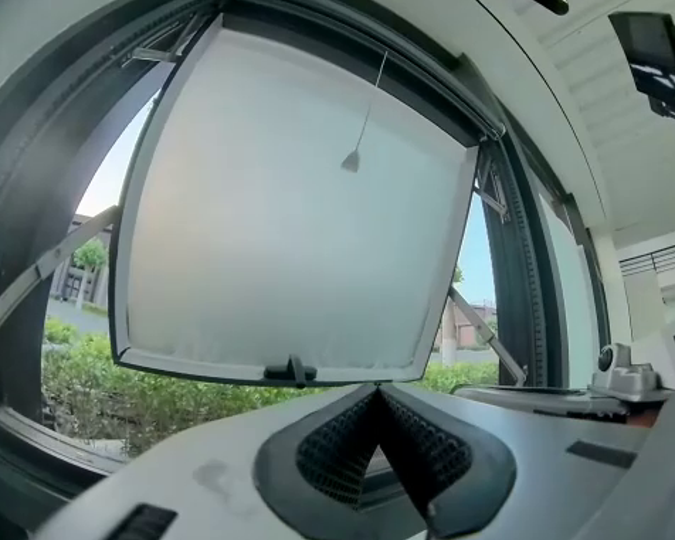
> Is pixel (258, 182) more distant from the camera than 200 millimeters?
Yes.
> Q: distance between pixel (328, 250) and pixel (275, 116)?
321 millimeters.
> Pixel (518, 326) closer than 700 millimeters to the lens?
Yes.
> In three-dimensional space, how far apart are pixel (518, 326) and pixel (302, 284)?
496 millimeters.
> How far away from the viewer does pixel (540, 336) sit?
303 millimeters.
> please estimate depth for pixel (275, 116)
417 millimeters.
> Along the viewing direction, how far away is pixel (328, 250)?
491 millimeters.
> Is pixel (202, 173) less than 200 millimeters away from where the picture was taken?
No.
